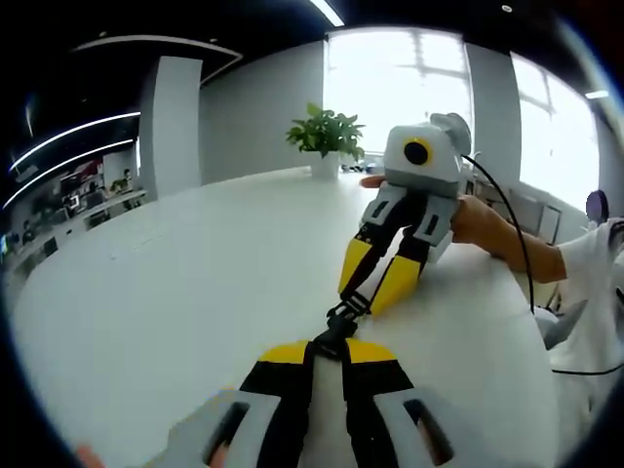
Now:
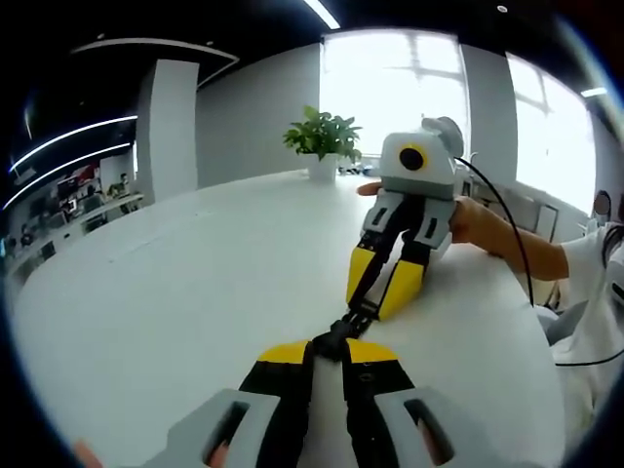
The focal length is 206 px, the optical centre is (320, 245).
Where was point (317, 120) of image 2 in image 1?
[320, 118]
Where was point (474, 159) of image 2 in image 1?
[478, 158]
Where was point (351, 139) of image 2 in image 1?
[354, 137]
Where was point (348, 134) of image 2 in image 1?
[351, 131]
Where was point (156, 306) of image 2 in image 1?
[157, 302]
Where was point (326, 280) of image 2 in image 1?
[324, 278]
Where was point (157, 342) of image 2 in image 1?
[157, 337]
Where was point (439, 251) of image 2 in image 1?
[438, 248]
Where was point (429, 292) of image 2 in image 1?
[426, 290]
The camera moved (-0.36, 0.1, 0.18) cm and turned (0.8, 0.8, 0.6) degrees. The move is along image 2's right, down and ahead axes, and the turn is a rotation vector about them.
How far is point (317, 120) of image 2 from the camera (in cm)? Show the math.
Match in image 1: (320, 118)
Lens distortion: too large to triangulate
Estimated depth ~ 85.9 cm
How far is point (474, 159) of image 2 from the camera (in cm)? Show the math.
Match in image 1: (478, 158)
Lens distortion: too large to triangulate
Estimated depth ~ 160.3 cm
